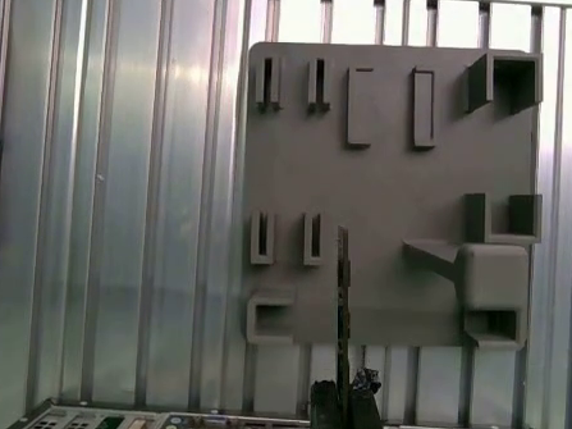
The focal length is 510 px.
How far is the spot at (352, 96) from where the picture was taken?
352 mm.

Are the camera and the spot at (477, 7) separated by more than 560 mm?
No.

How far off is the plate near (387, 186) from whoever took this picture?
362 mm.

